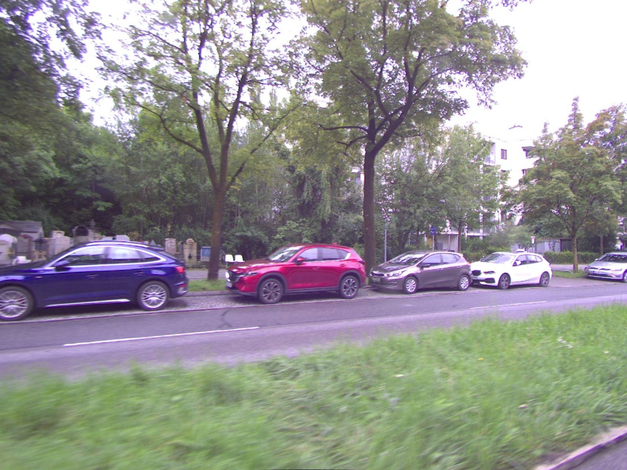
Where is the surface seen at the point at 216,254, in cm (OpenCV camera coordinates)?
(-338, 65, 1343)

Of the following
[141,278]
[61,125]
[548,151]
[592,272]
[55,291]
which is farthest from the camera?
[548,151]

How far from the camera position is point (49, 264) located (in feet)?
28.2

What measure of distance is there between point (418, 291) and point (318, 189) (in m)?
17.5

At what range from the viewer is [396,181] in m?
25.8

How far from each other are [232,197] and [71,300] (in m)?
17.9

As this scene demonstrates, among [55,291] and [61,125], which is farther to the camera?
[61,125]

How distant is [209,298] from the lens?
414 inches

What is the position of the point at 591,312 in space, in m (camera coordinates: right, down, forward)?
(4.42, 1.18, 6.14)

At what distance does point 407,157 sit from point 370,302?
19489 mm

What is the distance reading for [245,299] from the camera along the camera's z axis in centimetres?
1068

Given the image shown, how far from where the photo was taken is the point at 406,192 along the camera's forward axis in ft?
80.8

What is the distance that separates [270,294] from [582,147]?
63.4 ft

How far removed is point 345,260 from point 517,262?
8.49m

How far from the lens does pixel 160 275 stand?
9.80 meters

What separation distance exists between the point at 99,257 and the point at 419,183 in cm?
2343

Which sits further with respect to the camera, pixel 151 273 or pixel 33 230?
pixel 33 230

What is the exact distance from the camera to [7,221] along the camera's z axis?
68.4ft

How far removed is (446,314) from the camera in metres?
8.37

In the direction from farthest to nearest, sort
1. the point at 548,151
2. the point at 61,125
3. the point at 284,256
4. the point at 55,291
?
the point at 548,151 → the point at 61,125 → the point at 284,256 → the point at 55,291

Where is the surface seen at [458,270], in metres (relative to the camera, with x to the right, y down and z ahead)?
(5.47, 1.27, 14.58)

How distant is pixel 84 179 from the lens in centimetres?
2654

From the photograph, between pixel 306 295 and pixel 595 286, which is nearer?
pixel 306 295
